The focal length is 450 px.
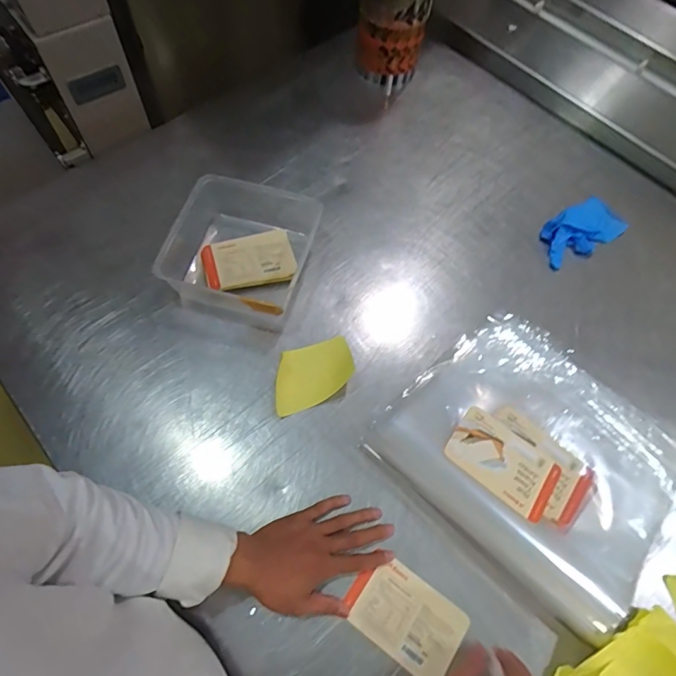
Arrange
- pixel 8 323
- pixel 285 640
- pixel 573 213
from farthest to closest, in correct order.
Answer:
pixel 573 213, pixel 8 323, pixel 285 640

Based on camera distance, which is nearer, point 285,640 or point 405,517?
point 285,640

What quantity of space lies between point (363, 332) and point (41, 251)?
0.54 metres

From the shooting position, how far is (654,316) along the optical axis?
0.69m

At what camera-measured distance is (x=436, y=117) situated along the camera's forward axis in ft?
2.77

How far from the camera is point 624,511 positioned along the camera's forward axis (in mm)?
545

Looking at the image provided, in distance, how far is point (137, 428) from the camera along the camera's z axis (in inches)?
22.55

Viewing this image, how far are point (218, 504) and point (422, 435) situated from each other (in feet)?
0.85

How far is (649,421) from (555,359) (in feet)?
0.45

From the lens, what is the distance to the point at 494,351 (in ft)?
2.05

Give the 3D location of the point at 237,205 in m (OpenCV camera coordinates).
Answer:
(-0.159, -0.207, 0.708)

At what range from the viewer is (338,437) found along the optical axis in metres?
0.59

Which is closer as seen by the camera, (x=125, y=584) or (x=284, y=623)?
(x=125, y=584)

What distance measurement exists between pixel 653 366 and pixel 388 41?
0.68m

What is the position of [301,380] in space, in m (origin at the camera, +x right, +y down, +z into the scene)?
(-0.050, 0.058, 0.606)

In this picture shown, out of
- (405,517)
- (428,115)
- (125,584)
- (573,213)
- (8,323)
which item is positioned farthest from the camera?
(428,115)

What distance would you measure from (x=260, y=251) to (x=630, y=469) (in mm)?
576

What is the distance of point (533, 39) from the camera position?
3.903 feet

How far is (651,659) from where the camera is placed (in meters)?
0.48

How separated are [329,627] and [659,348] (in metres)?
0.59

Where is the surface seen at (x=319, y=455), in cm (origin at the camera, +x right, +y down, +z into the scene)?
(-2.5, 15.1, 57.9)

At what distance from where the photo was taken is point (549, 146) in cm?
83.8

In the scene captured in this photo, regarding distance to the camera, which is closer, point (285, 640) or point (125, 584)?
point (125, 584)
